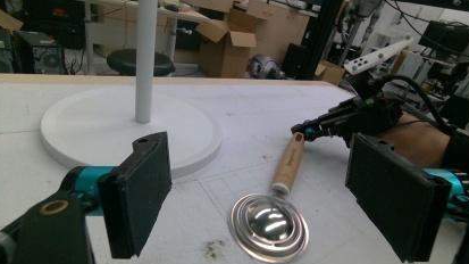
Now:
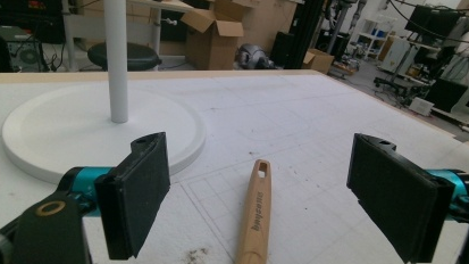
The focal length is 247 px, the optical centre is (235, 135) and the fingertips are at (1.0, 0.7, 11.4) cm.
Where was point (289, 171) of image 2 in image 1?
[301, 175]
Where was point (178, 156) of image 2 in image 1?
[197, 156]
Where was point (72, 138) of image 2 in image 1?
[100, 134]
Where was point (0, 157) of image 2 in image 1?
[38, 148]
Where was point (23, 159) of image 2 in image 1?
[59, 151]
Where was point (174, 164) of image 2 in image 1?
[192, 163]
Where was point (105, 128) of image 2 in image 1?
[129, 127]
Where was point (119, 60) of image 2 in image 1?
[147, 65]
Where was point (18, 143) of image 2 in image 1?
[54, 137]
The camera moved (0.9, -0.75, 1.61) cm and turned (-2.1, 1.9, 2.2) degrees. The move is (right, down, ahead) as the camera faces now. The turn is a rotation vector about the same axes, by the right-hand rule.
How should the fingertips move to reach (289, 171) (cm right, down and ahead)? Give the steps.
Match in image 1: (301, 175)
Lens distortion: small
Without the rotation = (301, 175) rotated by (2.1, -1.9, -2.2) degrees = (293, 163)
Parallax in y = 163 - 171 = -8 px, too small to triangulate
Estimated depth ≈ 29.9 cm
Right of the camera = (x - centre x) * depth / focal length = (289 - 235) * 29.9 / 247 = 6.5 cm
Down from the camera = (y - centre y) * depth / focal length = (171 - 135) * 29.9 / 247 = 4.4 cm
Offset = (right, down, depth) - fingertips = (6.5, 4.4, 29.9) - (1.0, 0.7, 11.4) = (5.5, 3.7, 18.5) cm
Between the fingers? no
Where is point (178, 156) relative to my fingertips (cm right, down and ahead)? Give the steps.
Match in image 1: (197, 156)
Lens distortion: small
Without the rotation = (197, 156) rotated by (2.1, -1.9, -2.2) degrees = (189, 149)
Parallax in x = 189 - 178 = 11 px
Pixels from centre = 189 - 235 = -46 px
Depth = (focal length * move right - pixels from centre * move ahead) / parallax = (247 * 0.9 - (-46) * 1.61) / 11 = (222.3 - (-74.06)) / 11 = 296.36 / 11 = 26.9 cm
Right of the camera = (x - centre x) * depth / focal length = (178 - 235) * 26.9 / 247 = -6.2 cm
Down from the camera = (y - centre y) * depth / focal length = (156 - 135) * 26.9 / 247 = 2.3 cm
Offset = (right, down, depth) - fingertips = (-6.2, 2.3, 26.9) - (1.0, 0.7, 11.4) = (-7.2, 1.6, 15.5) cm
Between the fingers? no
